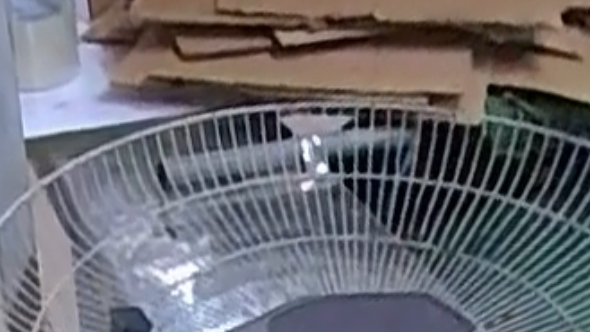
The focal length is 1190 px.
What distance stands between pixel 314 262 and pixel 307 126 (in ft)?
0.451

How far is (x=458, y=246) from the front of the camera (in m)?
0.798

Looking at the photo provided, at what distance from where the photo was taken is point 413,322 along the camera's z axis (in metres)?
0.707

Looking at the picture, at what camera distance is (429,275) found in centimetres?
78.0

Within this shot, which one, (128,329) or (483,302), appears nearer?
(128,329)

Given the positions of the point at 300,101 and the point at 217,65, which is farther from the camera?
the point at 217,65

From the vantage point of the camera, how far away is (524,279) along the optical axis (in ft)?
2.488

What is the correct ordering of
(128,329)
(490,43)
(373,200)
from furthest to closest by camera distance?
(490,43)
(373,200)
(128,329)

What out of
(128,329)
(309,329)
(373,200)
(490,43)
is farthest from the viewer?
(490,43)

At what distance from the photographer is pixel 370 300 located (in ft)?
2.438

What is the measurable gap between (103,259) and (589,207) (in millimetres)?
315

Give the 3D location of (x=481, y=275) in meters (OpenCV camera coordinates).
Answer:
(0.121, 0.071, 0.768)

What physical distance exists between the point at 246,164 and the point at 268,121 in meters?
0.036

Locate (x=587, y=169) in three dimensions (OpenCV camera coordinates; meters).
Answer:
(0.194, 0.003, 0.797)

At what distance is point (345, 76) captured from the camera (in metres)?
0.998

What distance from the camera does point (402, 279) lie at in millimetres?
791

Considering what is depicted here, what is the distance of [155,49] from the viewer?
1069 millimetres

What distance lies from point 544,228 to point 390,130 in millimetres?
168

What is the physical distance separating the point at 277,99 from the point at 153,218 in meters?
0.143

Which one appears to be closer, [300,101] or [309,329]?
[309,329]

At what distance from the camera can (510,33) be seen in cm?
98.3

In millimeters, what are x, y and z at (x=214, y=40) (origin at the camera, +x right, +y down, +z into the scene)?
(-67, -104, 991)

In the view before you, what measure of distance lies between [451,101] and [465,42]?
0.263ft
